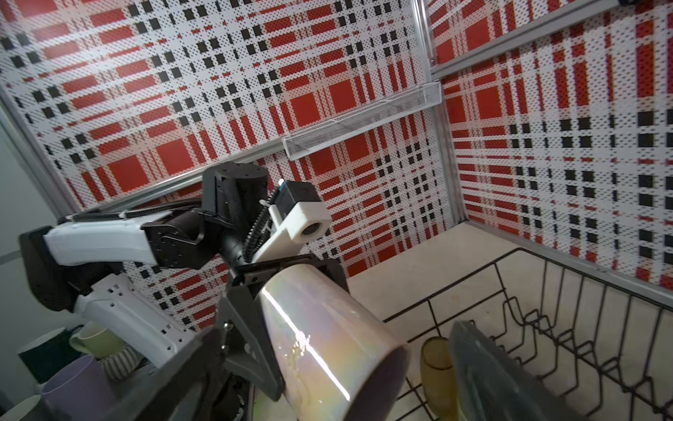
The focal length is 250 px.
Q1. Compare the depth of the mug seen at (323, 350) and the surface at (552, 177); which is closer to the camera?
A1. the mug seen at (323, 350)

Q2. The surface at (284, 256) — depth, in cm?
A2. 25 cm

Q3. Measure the mug seen at (323, 350) to the surface at (392, 169), straight line. (Unit: cm)
A3. 70 cm

Q4. Would the surface at (392, 169) be more than 200 cm from the camera in this shot?
A4. no

Q5. So how far away from us is the surface at (151, 406) in this picture, in cm?
A5. 6 cm

Q6. Depth of the surface at (446, 82) from the viewer, in cm?
A6. 72 cm

